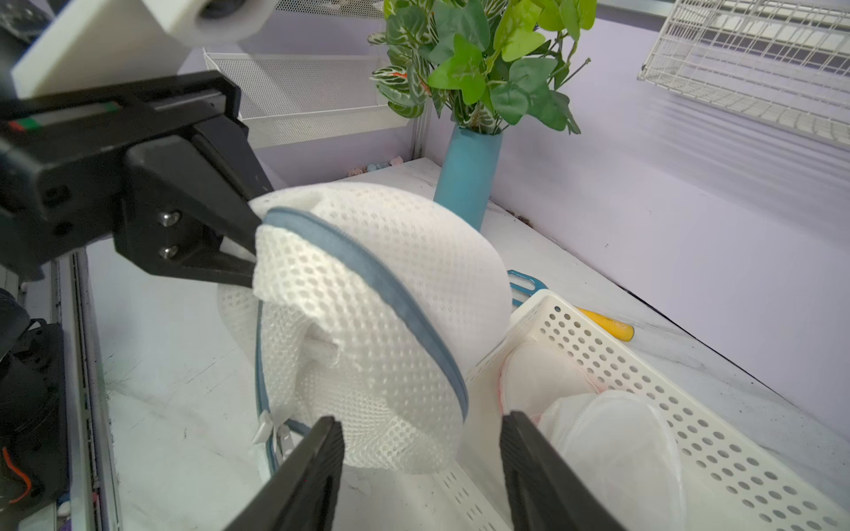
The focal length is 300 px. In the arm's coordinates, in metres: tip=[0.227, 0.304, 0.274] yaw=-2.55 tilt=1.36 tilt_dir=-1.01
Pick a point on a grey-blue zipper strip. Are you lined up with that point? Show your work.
Grey-blue zipper strip: at (311, 227)
Where the gripper would land if it went straight down: below the image
Gap right in the image ≈ -0.042 m
Gap up in the image ≈ 0.040 m
Image right, in the arm's axes = (cos(yaw), sin(yaw)) = (cos(-2.55), sin(-2.55)) = (-0.830, -0.558)
Image up, in the arm's axes = (-sin(yaw), cos(yaw)) = (0.558, -0.830)
Move = gap right · image right + gap up · image up = -0.042 · (-0.830, -0.558) + 0.040 · (0.558, -0.830) = (0.057, -0.010) m
New position = tip + move = (0.227, 0.304) + (0.057, -0.010) = (0.284, 0.294) m
Distance to move = √(0.057² + (-0.010)²) = 0.058 m
Lined up (within 0.02 m)? 0.058 ≥ 0.02, so no
